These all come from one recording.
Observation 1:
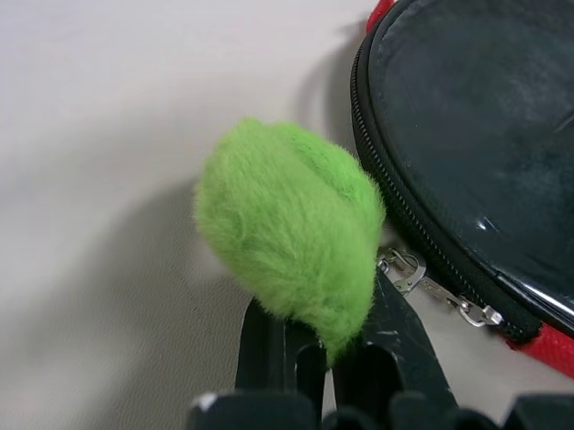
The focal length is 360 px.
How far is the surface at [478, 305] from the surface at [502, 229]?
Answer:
1 inch.
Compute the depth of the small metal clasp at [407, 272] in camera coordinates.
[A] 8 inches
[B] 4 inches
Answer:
[B]
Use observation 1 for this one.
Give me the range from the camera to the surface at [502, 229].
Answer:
4 inches.
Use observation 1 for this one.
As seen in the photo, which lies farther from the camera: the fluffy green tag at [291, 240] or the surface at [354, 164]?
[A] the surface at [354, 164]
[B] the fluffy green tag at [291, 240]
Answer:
[A]
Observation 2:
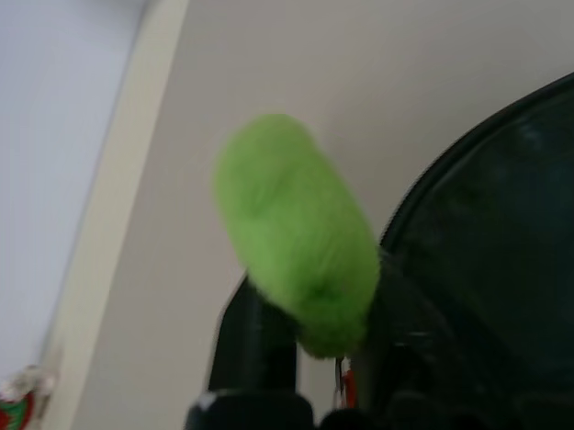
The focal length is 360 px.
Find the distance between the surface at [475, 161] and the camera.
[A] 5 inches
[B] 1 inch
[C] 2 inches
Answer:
[A]
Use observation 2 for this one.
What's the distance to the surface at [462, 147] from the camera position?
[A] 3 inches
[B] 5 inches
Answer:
[B]
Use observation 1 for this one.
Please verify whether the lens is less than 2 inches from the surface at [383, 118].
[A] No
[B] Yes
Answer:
[A]
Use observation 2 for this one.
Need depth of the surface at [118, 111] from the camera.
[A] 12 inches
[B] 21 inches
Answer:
[B]
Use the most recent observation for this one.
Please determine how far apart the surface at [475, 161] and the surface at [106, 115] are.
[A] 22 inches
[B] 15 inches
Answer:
[A]
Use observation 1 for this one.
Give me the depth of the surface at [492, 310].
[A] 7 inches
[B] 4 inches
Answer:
[B]
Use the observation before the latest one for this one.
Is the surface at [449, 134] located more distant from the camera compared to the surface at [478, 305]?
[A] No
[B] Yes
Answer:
[B]
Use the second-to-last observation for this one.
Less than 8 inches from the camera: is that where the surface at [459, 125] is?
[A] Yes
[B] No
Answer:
[A]
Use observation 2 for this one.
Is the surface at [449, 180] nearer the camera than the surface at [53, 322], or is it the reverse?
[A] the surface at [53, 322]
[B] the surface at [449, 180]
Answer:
[B]
